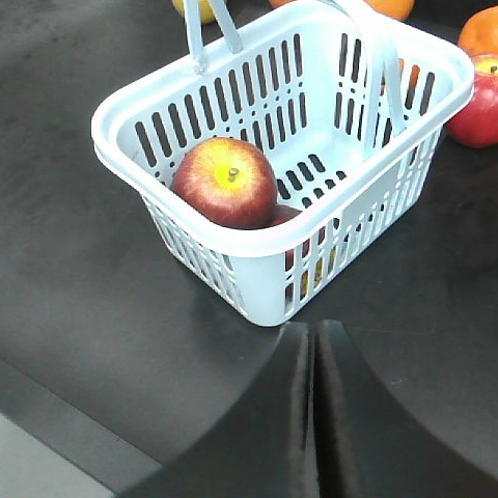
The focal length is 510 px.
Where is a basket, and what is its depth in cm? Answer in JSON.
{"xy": [291, 244], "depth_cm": 30.0}
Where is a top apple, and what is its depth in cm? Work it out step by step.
Pixel: (224, 182)
Edges: (183, 158), (276, 205)
Size in the image = √((276 - 183)² + (205 - 158)²) = 104 px
Physical size ≈ 7.2 cm
Depth = focal length · physical size / size in the image = 510 · 7.2 / 104 = 35.3 cm
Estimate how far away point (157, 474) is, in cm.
6.4
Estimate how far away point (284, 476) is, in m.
0.062
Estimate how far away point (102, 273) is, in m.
0.462
